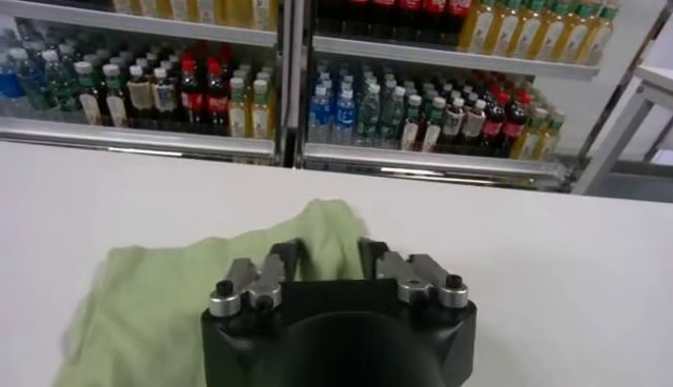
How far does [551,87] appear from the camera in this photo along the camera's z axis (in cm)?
120.4
